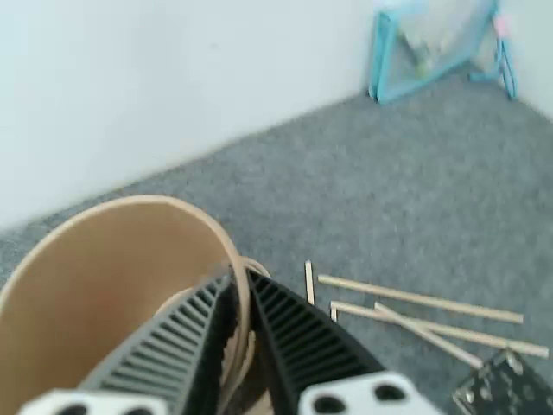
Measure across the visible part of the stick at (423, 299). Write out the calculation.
Actual size ≈ 18.0 cm
Endpoints: (318, 279), (523, 319)
Apparent size = sqrt((523 - 318)^2 + (319 - 279)^2) = 209 px
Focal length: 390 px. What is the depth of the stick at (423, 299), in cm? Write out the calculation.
Distance from the camera = focal length * actual size / apparent size = 390 * 18.0 / 209 = 33.6 cm
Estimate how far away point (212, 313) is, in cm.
10.2
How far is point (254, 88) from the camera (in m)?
0.414
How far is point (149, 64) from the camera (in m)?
0.361
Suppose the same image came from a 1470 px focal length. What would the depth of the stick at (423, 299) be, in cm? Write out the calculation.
Distance from the camera = focal length * actual size / apparent size = 1470 * 18.0 / 209 = 126.6 cm
